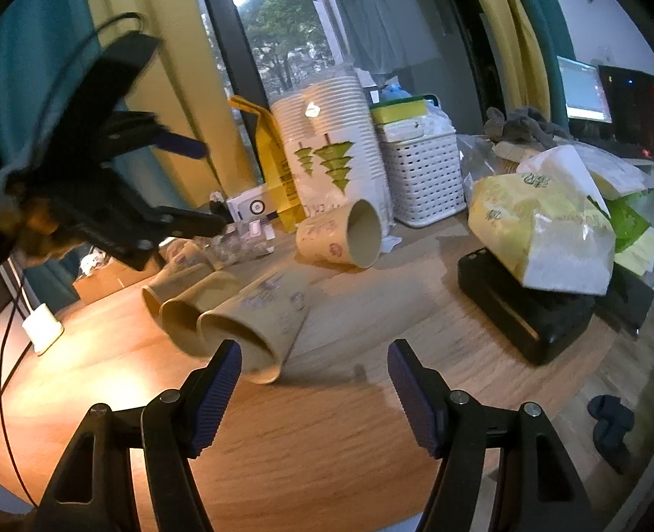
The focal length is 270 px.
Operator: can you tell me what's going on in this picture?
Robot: black robot grippers are over a cluttered wood-look table with tipped-over paper cups, a stack of white cups, a white basket and some plastic packaging near a window.
Operator: what is the distance from camera to the white basket @ [423, 182] minus the distance to the tissue pack @ [537, 229]
Use a full sentence.
Robot: From the camera, the white basket @ [423, 182] is more distant than the tissue pack @ [537, 229] by 7.3 inches.
Operator: Is the spot @ [318, 444] set back farther from the camera than the spot at pixel [335, 296]? Yes or no?
Robot: no
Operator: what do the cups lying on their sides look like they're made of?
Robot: they look like they're made of brown paper.
Operator: So how far away from us is the black box @ [527, 317] in this picture? Use a full sentence.
Robot: In this image, the depth of the black box @ [527, 317] is roughly 5.3 inches.
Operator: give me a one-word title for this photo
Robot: clutter
